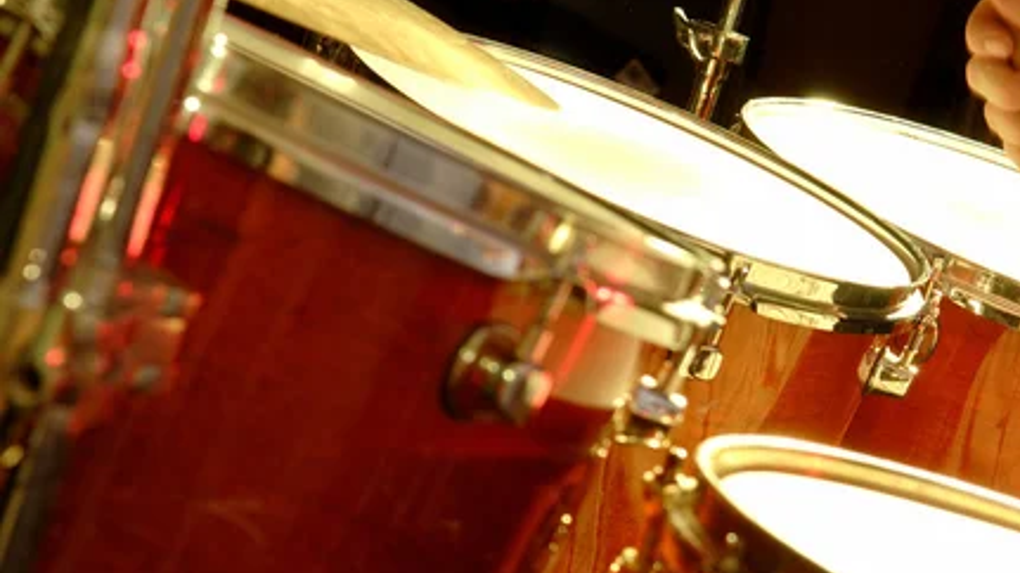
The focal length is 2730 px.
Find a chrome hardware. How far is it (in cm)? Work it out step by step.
Location: (505, 365)
Opposite edges: (455, 417), (576, 285)
Size in the image = sqrt((576 - 455)^2 + (417 - 285)^2) = 179 px
Actual size ≈ 6.7 cm
Distance from the camera = focal length * actual size / size in the image = 2730 * 6.7 / 179 = 102.2 cm
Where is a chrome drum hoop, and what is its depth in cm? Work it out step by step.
Location: (439, 185)
Opposite edges: (197, 72), (713, 313)
Size in the image = sqrt((713 - 197)^2 + (313 - 72)^2) = 570 px
Actual size ≈ 21.1 cm
Distance from the camera = focal length * actual size / size in the image = 2730 * 21.1 / 570 = 101.1 cm
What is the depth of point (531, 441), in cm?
106.3
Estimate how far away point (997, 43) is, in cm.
141.8
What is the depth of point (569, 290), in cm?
103.6
